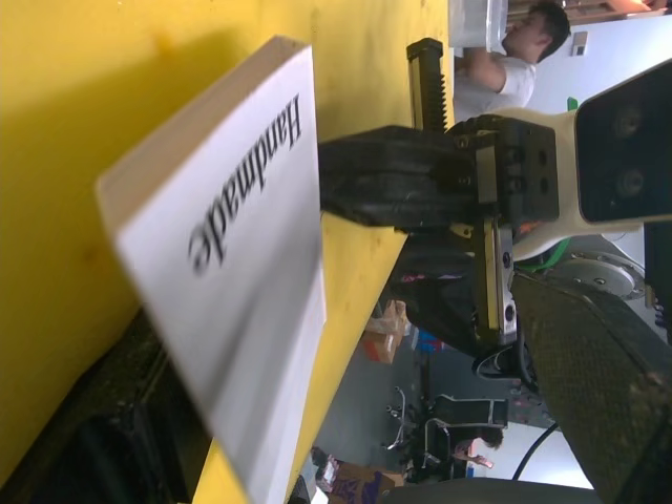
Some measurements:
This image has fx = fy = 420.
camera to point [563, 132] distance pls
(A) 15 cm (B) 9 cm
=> (A) 15 cm
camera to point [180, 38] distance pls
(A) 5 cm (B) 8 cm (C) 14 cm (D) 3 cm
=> (B) 8 cm
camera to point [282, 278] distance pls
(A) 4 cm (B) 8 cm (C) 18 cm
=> (B) 8 cm
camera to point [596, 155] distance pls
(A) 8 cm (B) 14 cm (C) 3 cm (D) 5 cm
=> (B) 14 cm
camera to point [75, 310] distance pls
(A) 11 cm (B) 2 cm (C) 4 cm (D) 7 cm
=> (D) 7 cm
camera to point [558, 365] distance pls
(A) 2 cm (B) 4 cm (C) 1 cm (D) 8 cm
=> (D) 8 cm
